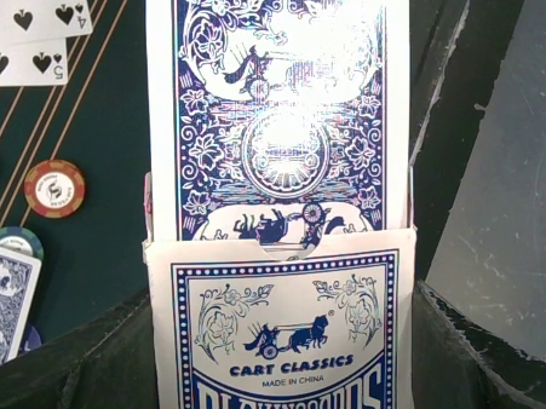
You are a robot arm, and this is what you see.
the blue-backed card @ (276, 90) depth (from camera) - 4.8 inches.
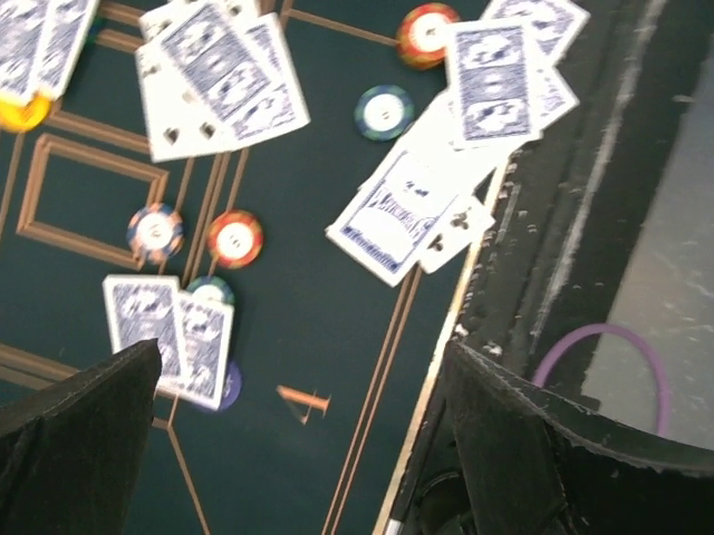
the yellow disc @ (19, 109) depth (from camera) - 14.1 inches.
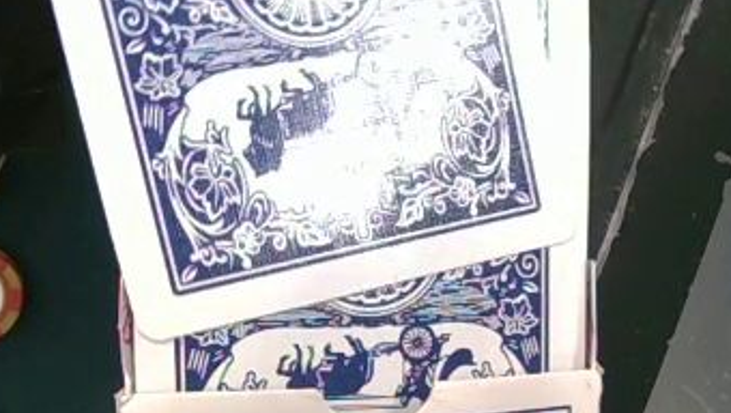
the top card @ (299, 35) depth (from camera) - 4.9 inches.
